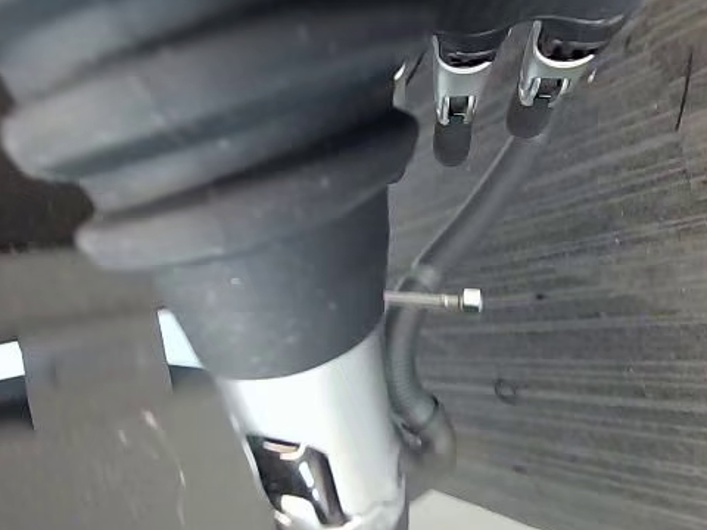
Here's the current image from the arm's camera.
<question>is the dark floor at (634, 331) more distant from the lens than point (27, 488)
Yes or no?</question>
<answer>yes</answer>
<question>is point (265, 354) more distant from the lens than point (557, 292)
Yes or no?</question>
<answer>no</answer>
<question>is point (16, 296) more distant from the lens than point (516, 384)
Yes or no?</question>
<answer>no</answer>
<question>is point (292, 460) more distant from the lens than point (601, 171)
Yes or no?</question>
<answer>no</answer>
